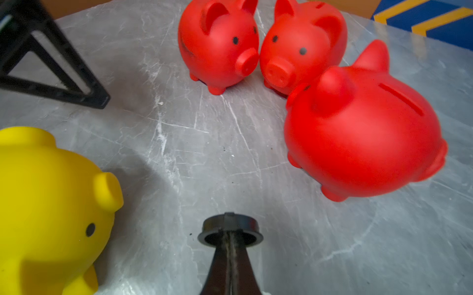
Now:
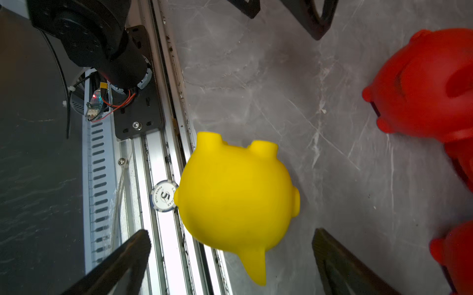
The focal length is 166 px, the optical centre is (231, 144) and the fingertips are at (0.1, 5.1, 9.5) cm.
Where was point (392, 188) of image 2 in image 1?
[241, 131]
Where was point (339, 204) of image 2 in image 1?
[199, 173]
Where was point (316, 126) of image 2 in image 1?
[156, 118]
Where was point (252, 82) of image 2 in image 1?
[76, 112]
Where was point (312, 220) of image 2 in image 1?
[176, 206]
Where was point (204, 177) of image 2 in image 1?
out of view
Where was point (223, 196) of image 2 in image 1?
out of view
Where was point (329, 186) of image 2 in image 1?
[184, 163]
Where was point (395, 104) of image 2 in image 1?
[196, 64]
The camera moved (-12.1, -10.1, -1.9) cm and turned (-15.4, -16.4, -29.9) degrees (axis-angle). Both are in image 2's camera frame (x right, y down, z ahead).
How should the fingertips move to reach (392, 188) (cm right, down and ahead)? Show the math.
Same point in image 1: (241, 131)
Lens distortion: small
With the camera's turn undone = (241, 131) rotated by (15.4, 16.4, 29.9) degrees = (309, 104)
Disparity in y = 104 - 188 = -84 px
Pixels from centre = 104 - 144 = -40 px
Depth = (focal length * move down - pixels from centre * move ahead) / disparity = (166 * (-10.1) - (-40) * (-1.9)) / (-84) = (-1676.6 - 76) / (-84) = -1752.6 / (-84) = 20.9 cm
Right of the camera ≈ 20.4 cm
Down from the camera ≈ 5.3 cm
From the fingertips = (right, down, depth) - fingertips = (20.4, 5.3, 20.9) - (0.1, 5.1, 9.5) = (20.3, 0.2, 11.4) cm
If I closed now, would that point be between the fingertips? no
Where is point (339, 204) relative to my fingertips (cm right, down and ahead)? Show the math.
Same point in image 1: (199, 173)
Lens distortion: small
With the camera's turn undone = (199, 173) rotated by (15.4, 16.4, 29.9) degrees = (247, 122)
Disparity in x = 247 - 339 = -92 px
Pixels from centre = 247 - 231 = 16 px
Depth = (focal length * move right - pixels from centre * move ahead) / disparity = (166 * (-12.1) - 16 * (-1.9)) / (-92) = (-2008.6 - (-30.4)) / (-92) = -1978.2 / (-92) = 21.5 cm
Right of the camera ≈ 14.0 cm
Down from the camera ≈ 7.3 cm
From the fingertips = (right, down, depth) - fingertips = (14.0, 7.3, 21.5) - (0.1, 5.1, 9.5) = (13.9, 2.2, 12.0) cm
If I closed now, would that point be between the fingertips? no
